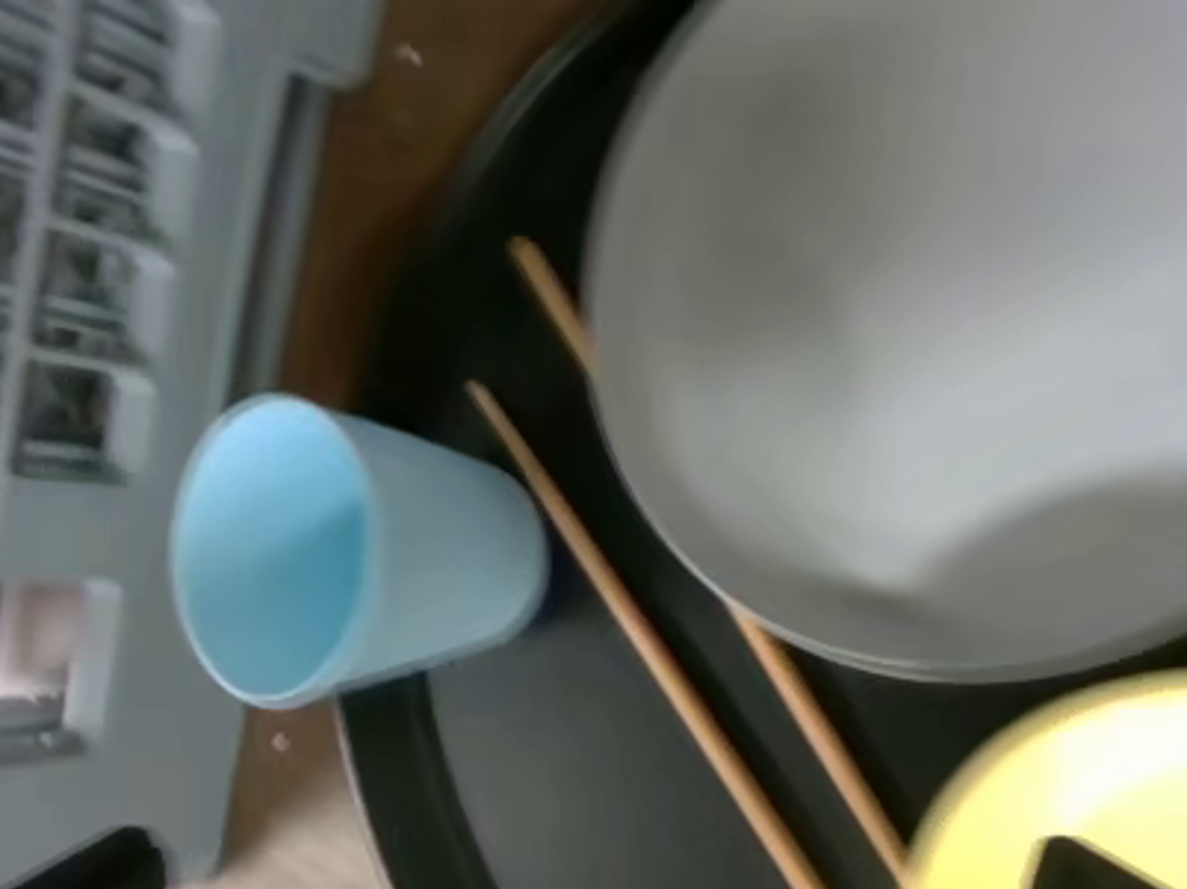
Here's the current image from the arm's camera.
Question: To grasp the blue cup, what opening width is needed?
Answer: ~97 mm.

Question: Kindly provide the distance between the thin wooden chopstick @ (813,722) and the blue cup @ (406,547).
Answer: ~110 mm.

